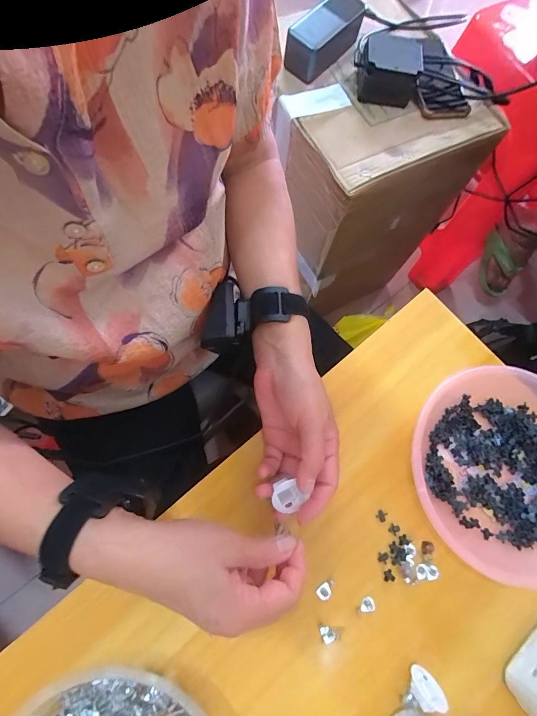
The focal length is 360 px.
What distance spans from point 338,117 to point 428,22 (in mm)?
247

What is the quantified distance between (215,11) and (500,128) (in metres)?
0.514

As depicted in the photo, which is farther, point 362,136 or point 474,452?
point 362,136

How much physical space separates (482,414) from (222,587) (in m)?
0.305

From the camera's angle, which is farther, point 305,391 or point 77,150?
point 305,391

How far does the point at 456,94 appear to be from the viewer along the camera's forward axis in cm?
52.7

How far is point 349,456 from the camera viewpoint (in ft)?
1.189

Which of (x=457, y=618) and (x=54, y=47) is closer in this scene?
(x=54, y=47)

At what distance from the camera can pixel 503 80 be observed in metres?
0.619

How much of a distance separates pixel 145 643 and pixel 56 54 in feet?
1.316

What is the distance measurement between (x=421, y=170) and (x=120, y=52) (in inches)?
18.78

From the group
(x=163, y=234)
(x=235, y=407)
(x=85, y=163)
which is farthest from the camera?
(x=235, y=407)

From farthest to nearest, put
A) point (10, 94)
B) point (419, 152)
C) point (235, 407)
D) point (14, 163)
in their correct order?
point (235, 407) > point (419, 152) > point (14, 163) > point (10, 94)

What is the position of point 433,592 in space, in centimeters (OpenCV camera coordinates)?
(15.1, 21.5, 32.9)

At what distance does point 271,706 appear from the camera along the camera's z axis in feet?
0.982

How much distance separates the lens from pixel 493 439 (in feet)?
1.204

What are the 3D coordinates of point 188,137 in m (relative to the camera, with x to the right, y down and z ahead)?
(-0.056, -0.154, 0.251)

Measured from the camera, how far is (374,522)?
0.343 meters

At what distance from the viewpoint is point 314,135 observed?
1.646 ft

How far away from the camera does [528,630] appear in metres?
0.324

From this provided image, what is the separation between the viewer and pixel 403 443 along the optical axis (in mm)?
365

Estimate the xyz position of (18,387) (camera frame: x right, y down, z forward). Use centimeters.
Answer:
(-26.3, 3.1, 37.8)

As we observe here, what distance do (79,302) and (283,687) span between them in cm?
36.0
